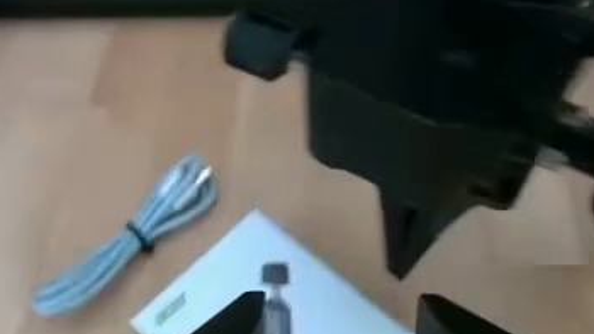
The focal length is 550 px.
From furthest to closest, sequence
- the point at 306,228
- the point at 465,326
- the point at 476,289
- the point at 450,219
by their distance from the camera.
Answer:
1. the point at 306,228
2. the point at 476,289
3. the point at 450,219
4. the point at 465,326

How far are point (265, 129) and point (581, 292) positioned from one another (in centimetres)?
19.1

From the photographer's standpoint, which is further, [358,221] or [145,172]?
[145,172]

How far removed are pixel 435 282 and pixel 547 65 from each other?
6.11 inches

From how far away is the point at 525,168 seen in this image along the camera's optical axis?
0.610 feet

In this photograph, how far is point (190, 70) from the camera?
366 millimetres

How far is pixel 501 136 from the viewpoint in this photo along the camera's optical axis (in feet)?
0.417

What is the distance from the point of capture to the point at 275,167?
0.316 meters

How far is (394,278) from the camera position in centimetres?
27.0

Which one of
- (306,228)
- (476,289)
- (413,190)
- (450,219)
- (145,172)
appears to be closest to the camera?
(413,190)

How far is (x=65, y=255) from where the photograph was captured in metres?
0.287

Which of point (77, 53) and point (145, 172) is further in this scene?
point (77, 53)

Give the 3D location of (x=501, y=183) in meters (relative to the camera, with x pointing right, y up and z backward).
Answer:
(0.069, -0.006, -0.186)

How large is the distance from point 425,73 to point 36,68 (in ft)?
1.045

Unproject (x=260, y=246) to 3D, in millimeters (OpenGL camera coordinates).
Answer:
(-18, -41, -276)

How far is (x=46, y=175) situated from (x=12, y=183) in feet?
0.065

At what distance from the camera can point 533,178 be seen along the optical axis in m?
0.303

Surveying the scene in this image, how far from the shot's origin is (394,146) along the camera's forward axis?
13.5cm

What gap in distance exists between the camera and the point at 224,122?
337 millimetres

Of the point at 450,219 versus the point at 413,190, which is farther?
the point at 450,219

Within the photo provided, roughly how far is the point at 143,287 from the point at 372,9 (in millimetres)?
190

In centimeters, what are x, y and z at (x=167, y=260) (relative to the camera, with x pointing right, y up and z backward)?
(-6.8, -4.9, -28.2)

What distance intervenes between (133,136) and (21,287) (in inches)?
4.24
